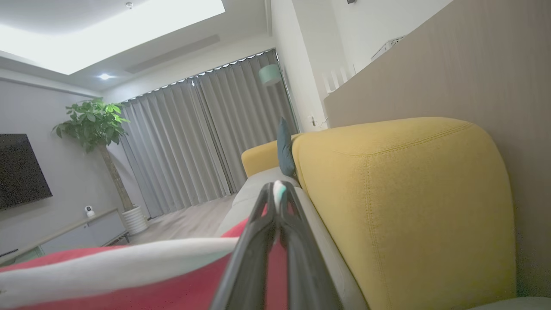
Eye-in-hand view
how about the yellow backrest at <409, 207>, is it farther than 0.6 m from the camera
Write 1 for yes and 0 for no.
0
